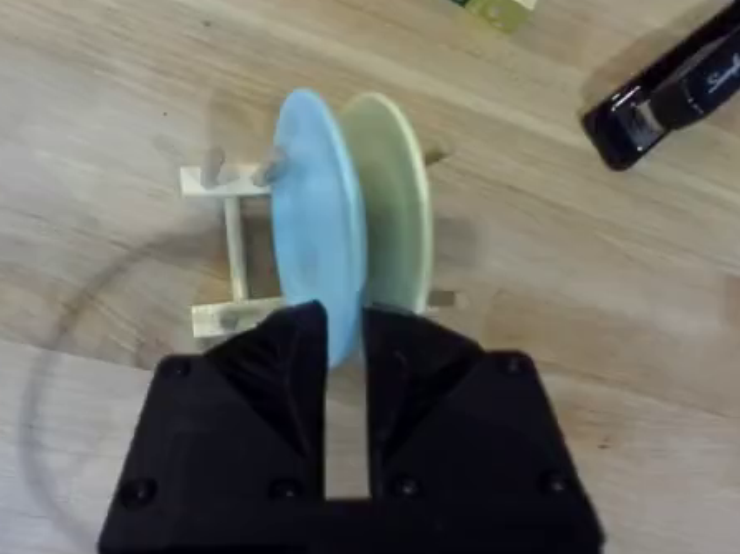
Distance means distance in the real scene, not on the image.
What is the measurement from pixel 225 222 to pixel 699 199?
11.76 inches

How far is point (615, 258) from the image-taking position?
37.7 cm

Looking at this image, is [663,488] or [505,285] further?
[663,488]

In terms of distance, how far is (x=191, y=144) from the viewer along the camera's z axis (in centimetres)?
30.1

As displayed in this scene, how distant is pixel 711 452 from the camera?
15.57 inches

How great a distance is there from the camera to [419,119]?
340mm

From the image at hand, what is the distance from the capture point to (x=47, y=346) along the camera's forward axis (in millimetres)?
279

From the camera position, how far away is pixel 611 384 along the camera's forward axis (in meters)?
0.374

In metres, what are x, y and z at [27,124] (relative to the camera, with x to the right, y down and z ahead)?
(-0.162, -0.072, 0.278)

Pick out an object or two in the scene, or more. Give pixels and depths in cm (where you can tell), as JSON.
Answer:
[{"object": "rack", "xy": [235, 248], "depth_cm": 29.8}, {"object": "black stapler", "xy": [706, 78], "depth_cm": 32.1}, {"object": "blue plate", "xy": [307, 202]}, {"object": "cream plate", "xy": [394, 176]}]

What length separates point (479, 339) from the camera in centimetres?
34.8

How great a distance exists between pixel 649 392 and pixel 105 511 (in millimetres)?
317

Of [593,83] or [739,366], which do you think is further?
[739,366]

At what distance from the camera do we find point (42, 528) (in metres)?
0.276

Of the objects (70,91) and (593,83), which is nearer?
(70,91)

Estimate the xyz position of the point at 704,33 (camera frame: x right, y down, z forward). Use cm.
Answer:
(21.0, -15.4, 39.1)

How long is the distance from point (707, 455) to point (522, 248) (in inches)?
7.25

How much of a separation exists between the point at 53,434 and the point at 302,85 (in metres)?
0.213
